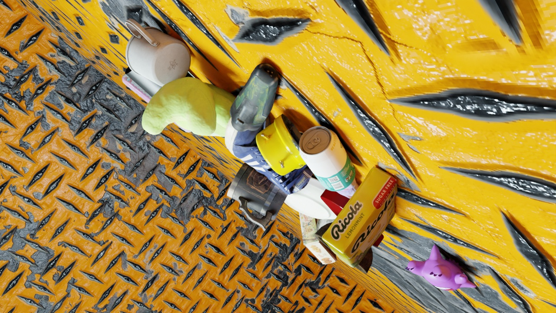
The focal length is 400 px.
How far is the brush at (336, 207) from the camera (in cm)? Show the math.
Edge pixels: (313, 229), (383, 236)
Physical size across the view: about 13.6 cm
Size in the image = sqrt((383 - 313)^2 + (236 - 229)^2) = 70 px
Depth = focal length * physical size / size in the image = 400 * 13.6 / 70 = 77.7 cm
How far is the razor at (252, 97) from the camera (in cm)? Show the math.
Edge pixels: (273, 67), (237, 131)
Physical size across the view: about 9.8 cm
Size in the image = sqrt((273 - 237)^2 + (131 - 67)^2) = 73 px
Depth = focal length * physical size / size in the image = 400 * 9.8 / 73 = 53.7 cm
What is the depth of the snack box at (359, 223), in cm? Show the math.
Edge pixels: (394, 178), (336, 256)
Physical size across the view: about 14.4 cm
Size in the image = sqrt((394 - 336)^2 + (256 - 178)^2) = 97 px
Depth = focal length * physical size / size in the image = 400 * 14.4 / 97 = 59.4 cm
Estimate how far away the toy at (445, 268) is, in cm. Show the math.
Edge pixels: (432, 246), (475, 287)
Physical size across the view: about 9.8 cm
Size in the image = sqrt((475 - 432)^2 + (287 - 246)^2) = 59 px
Depth = focal length * physical size / size in the image = 400 * 9.8 / 59 = 66.4 cm
